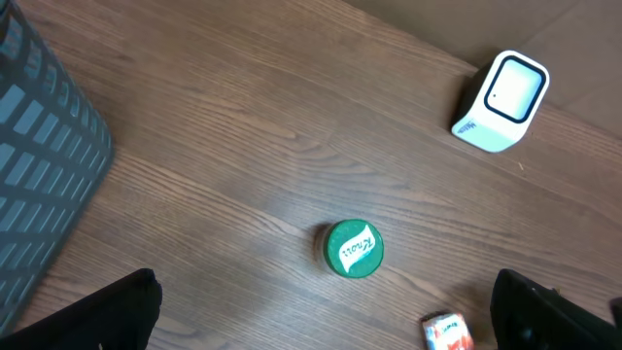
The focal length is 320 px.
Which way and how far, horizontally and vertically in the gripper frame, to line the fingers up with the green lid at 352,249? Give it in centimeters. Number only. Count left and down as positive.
[-4.5, 15.3]

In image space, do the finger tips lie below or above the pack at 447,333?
Above.

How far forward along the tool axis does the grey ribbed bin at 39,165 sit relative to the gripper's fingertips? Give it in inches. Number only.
6.3

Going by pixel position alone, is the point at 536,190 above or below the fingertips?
Above.

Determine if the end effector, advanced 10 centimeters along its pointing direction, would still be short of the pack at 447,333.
Yes.

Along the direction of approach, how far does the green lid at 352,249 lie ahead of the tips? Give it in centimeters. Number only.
20.5

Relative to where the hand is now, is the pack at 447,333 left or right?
right

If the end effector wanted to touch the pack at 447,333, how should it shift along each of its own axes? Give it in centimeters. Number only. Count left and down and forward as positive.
[-17.7, 29.3, 20.6]

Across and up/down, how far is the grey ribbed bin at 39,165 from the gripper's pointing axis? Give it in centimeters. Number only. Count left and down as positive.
[22.2, 3.3]

